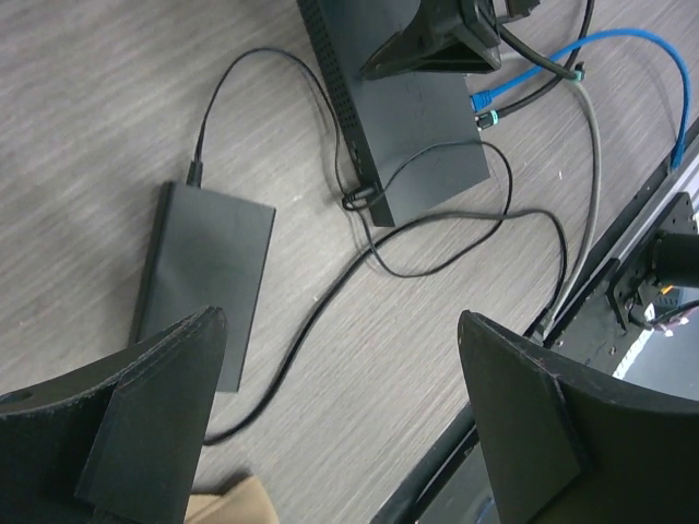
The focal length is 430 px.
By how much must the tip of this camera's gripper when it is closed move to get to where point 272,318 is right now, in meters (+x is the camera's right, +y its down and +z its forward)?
(-0.048, 0.017, 0.131)

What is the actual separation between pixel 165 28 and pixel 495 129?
10.44 inches

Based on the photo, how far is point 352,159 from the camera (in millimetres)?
298

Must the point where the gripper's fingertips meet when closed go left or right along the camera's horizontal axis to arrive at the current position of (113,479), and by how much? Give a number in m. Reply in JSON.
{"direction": "left", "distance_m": 0.040}

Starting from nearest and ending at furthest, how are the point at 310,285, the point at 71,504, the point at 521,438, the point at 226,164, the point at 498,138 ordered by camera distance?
the point at 71,504
the point at 521,438
the point at 226,164
the point at 310,285
the point at 498,138

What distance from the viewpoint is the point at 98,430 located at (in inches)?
2.86

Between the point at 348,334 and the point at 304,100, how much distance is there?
0.536 ft

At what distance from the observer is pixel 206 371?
130 mm

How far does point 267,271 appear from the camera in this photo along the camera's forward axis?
0.276 metres

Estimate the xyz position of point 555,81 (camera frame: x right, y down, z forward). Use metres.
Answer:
(0.189, -0.169, 0.391)

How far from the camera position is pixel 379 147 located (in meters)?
0.282

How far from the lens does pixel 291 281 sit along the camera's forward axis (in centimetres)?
28.5

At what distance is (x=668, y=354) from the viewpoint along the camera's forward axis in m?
0.567

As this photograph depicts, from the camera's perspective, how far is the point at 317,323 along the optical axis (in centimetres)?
29.7

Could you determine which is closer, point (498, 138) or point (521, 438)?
point (521, 438)

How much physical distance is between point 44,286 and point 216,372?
0.138 m

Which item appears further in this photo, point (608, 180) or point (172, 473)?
point (608, 180)

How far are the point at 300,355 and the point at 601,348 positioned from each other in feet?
1.209

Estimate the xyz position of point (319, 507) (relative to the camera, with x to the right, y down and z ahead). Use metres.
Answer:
(-0.023, 0.177, 0.310)

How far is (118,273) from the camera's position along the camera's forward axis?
0.233 m

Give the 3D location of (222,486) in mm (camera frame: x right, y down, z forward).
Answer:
(-82, 142, 272)

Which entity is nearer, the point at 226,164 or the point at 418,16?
the point at 418,16

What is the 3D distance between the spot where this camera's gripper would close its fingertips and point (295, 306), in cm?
14.3

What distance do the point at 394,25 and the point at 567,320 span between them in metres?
0.341

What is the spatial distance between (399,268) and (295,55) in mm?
165

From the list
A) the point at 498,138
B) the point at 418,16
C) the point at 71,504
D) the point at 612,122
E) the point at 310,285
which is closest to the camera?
the point at 71,504

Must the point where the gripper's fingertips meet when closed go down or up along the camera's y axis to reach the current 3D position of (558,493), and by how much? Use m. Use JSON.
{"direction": "down", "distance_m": 0.025}
